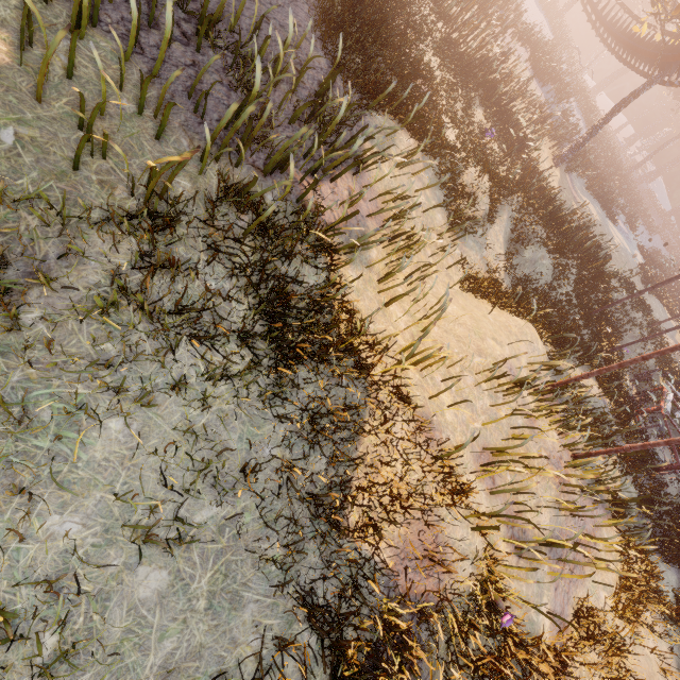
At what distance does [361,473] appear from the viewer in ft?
17.7

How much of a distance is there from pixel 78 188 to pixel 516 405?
9753 millimetres

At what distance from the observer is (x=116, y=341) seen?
3.54 m

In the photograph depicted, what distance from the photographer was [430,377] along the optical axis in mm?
7266

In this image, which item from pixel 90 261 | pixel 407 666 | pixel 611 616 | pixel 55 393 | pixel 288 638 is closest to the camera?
pixel 55 393

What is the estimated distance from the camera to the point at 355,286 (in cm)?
712

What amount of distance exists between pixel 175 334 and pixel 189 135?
3164mm

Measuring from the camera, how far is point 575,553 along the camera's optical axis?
862cm

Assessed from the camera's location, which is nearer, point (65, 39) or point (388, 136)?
point (65, 39)

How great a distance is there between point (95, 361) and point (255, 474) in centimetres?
244

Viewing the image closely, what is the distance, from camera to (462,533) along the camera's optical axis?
5.72 metres

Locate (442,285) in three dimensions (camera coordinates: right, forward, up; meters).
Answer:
(3.19, 10.56, 1.70)

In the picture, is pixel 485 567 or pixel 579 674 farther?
pixel 579 674

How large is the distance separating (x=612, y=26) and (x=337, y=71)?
35.4 metres

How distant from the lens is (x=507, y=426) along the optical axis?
27.6ft

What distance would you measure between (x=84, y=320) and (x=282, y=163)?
3863 mm

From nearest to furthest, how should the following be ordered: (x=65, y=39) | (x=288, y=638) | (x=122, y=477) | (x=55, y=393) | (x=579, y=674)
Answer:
(x=55, y=393), (x=122, y=477), (x=288, y=638), (x=65, y=39), (x=579, y=674)

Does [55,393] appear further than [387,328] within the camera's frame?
No

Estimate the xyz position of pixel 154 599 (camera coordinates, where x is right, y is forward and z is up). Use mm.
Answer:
(-1846, 3385, -2586)

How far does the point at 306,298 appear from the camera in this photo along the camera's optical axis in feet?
19.5

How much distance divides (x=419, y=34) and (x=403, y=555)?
17.2 m

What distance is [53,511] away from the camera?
296 centimetres

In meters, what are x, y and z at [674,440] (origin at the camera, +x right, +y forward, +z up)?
(8.22, 8.36, -2.47)
